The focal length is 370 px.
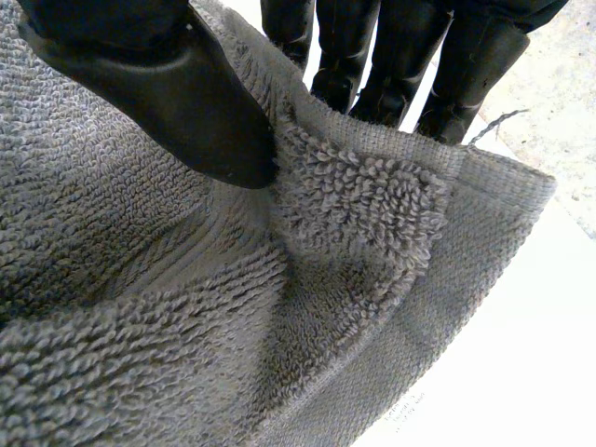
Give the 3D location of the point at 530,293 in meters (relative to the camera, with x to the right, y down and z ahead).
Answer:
(0.235, 0.073, 0.363)

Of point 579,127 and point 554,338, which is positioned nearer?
point 554,338

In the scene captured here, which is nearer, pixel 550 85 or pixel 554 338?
pixel 554 338

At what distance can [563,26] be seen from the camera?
15.96 inches

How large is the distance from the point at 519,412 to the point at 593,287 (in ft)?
0.75

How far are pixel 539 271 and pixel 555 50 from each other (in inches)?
10.02

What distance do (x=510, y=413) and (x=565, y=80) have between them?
0.37m

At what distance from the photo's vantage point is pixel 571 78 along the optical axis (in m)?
0.42

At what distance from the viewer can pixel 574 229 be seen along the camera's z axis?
46.1cm

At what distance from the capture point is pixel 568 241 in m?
0.44

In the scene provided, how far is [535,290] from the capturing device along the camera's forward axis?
0.37 m

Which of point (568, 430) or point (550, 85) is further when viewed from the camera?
point (550, 85)

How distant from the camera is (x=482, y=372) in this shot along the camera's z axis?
291 mm

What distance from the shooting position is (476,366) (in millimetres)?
291

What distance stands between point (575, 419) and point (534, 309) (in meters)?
0.09

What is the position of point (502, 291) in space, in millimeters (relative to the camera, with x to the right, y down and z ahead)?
(196, 67, 344)

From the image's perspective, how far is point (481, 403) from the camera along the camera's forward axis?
0.899ft

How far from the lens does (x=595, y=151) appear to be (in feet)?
1.42

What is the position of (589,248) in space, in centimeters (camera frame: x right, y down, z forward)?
(36.9, 3.5, 45.5)

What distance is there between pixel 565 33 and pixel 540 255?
251 mm
